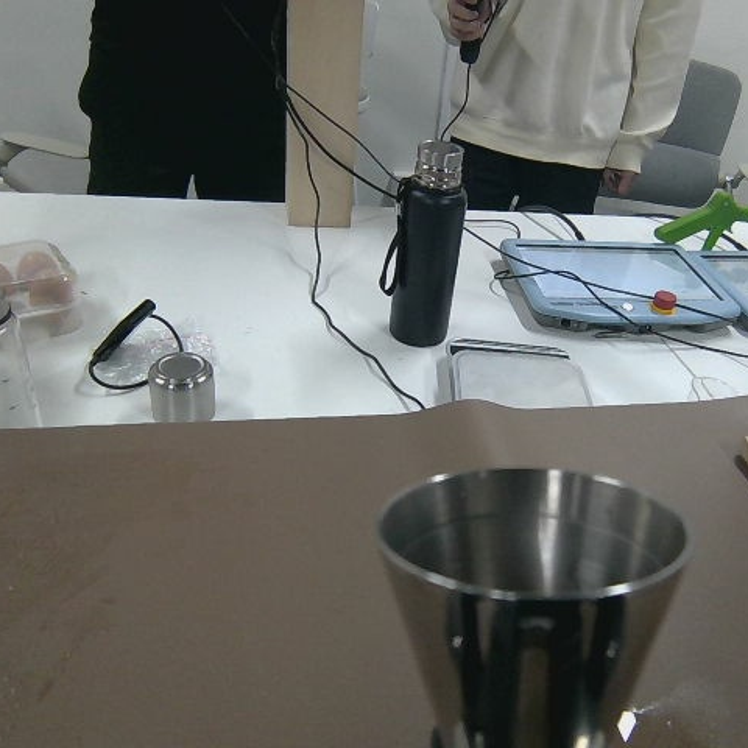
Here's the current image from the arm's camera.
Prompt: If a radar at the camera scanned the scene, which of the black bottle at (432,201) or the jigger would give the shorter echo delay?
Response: the jigger

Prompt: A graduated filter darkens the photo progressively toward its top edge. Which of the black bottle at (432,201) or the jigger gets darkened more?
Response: the black bottle

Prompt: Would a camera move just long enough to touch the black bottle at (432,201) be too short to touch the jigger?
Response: no

